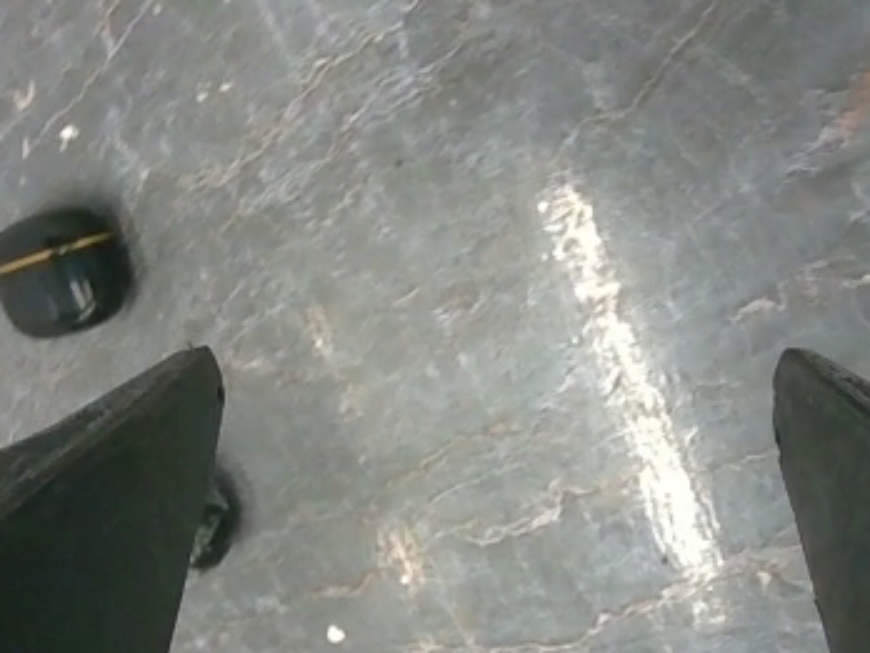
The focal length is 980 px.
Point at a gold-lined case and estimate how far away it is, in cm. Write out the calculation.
Position in the image: (58, 268)
Edge pixels: (42, 211), (81, 329)
Apparent size = sqrt((81 - 42)**2 + (329 - 211)**2) = 124 px
True size ~ 4.3 cm
Depth = focal length * true size / apparent size = 980 * 4.3 / 124 = 34.0 cm
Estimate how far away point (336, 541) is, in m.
0.338
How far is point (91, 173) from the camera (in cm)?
35.1
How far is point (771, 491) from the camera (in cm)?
27.1
